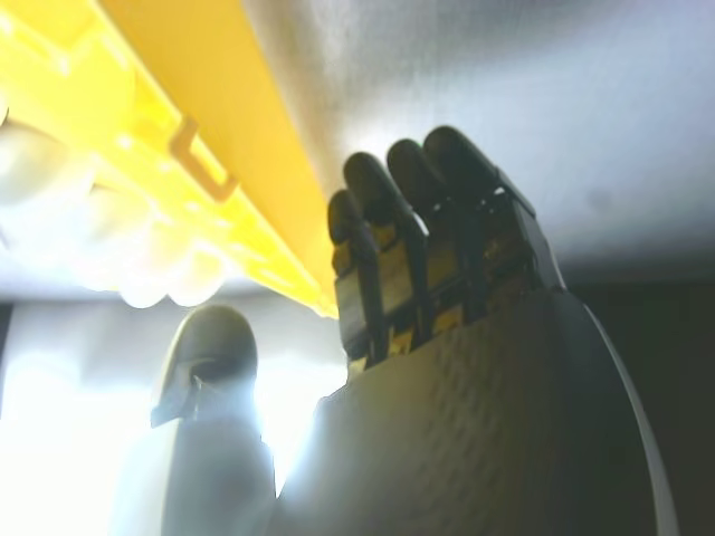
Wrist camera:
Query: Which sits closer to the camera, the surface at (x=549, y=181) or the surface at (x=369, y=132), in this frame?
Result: Pretty sure it's the surface at (x=369, y=132).
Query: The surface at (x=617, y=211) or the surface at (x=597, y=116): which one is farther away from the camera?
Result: The surface at (x=617, y=211) is further away.
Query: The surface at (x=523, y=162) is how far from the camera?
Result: The camera is 200 mm from the surface at (x=523, y=162).
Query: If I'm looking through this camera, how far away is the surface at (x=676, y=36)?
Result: Maybe 129 mm.
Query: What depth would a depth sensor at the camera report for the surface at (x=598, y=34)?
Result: The camera is 131 mm from the surface at (x=598, y=34).
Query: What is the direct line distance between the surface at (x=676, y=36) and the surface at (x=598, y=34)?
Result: 28 mm
